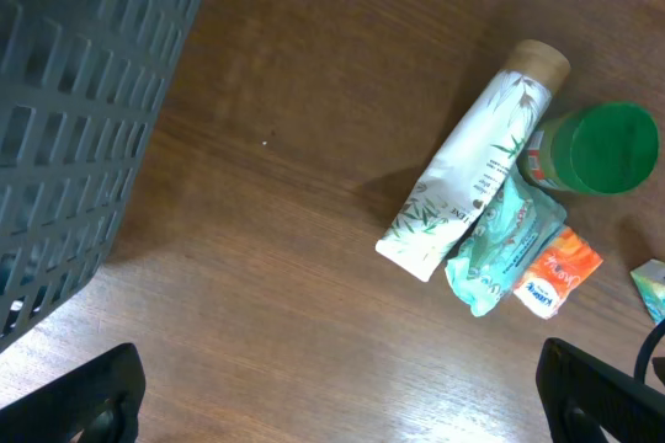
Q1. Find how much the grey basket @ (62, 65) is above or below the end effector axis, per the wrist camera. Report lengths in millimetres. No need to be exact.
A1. up 58

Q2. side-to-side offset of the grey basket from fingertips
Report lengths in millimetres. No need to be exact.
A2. left 121

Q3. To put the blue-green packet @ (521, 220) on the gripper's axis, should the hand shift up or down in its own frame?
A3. down

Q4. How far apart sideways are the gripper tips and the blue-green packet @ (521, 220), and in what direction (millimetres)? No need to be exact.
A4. right 147

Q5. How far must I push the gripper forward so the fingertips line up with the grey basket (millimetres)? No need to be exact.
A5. 113

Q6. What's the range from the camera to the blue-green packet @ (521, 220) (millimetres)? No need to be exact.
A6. 329

